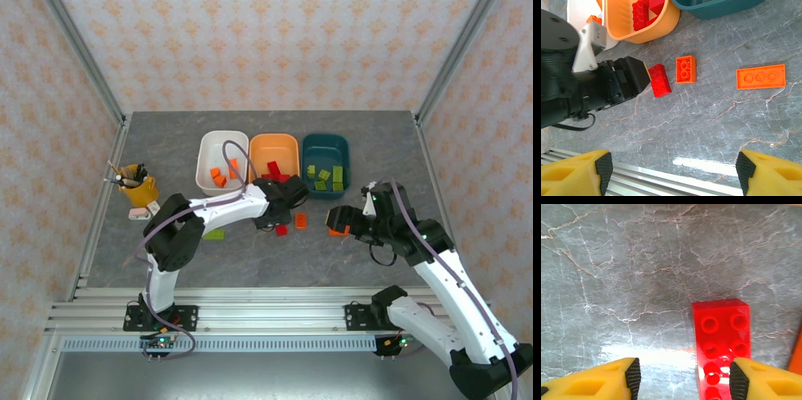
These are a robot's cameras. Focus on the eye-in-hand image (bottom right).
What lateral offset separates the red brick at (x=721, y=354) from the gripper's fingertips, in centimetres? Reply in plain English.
The lateral move that lines the hand up with the red brick at (x=721, y=354) is 2.1 centimetres right.
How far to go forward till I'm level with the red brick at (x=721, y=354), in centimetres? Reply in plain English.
Moving straight along its axis, the tool tip reaches the level of the red brick at (x=721, y=354) after 2.2 centimetres.
